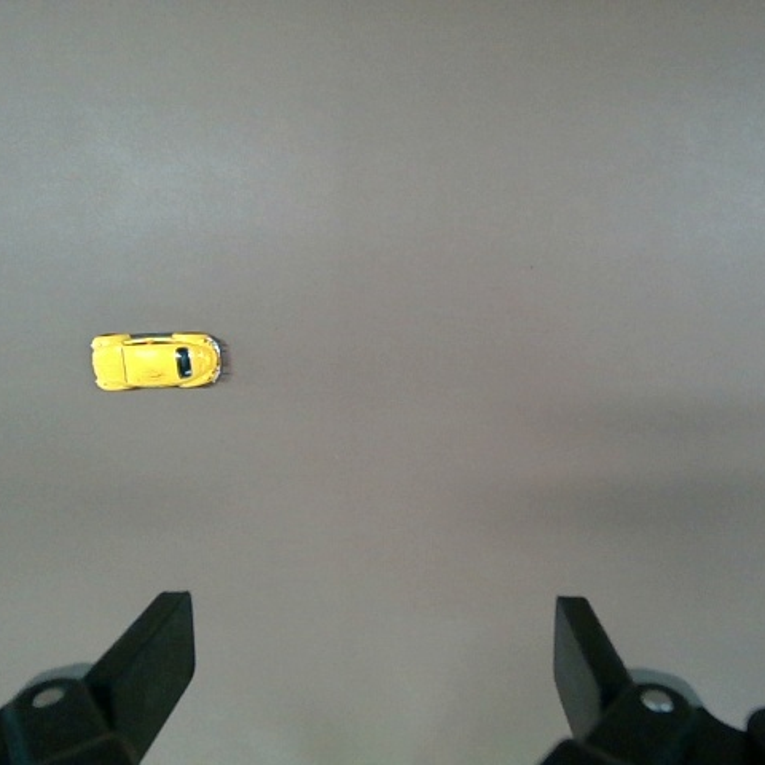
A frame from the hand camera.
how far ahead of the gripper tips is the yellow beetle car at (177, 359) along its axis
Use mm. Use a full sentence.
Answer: To be level with the yellow beetle car at (177, 359), the gripper must still advance 350 mm.
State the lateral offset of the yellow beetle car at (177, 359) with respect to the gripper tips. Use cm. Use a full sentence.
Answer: The lateral offset of the yellow beetle car at (177, 359) from the gripper fingertips is 18.5 cm left.
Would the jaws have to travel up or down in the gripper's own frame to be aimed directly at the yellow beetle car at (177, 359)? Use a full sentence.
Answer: For pointing at the yellow beetle car at (177, 359), the required vertical shift in the tool frame is up.
